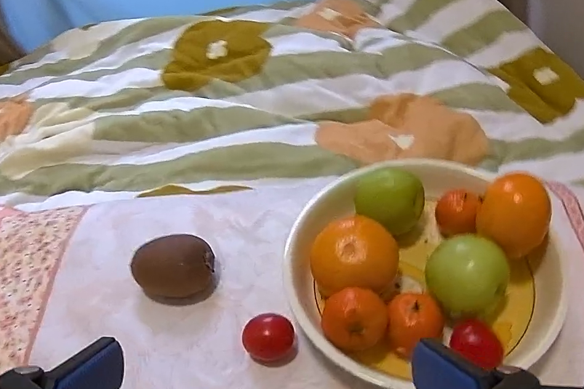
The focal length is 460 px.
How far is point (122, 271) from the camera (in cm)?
37.2
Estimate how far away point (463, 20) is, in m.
0.916
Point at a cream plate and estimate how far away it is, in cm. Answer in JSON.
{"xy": [441, 175], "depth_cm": 35.3}
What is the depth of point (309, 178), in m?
0.687
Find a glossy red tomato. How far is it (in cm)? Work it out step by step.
Pixel: (266, 336)
Edge pixels: (242, 337), (295, 337)
Size in pixels = 295 − 242 = 53 px
Actual size ≈ 3.4 cm
Depth = focal length × actual size ÷ size in pixels = 460 × 3.4 ÷ 53 = 29.5 cm
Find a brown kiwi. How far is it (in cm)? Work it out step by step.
Pixel: (171, 267)
Edge pixels: (130, 266), (215, 266)
Size in pixels = 215 − 130 = 85 px
Actual size ≈ 6.5 cm
Depth = focal length × actual size ÷ size in pixels = 460 × 6.5 ÷ 85 = 35.2 cm
